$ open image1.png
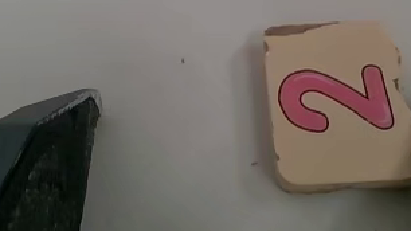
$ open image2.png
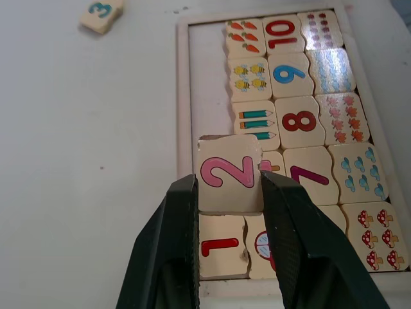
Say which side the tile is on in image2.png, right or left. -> right
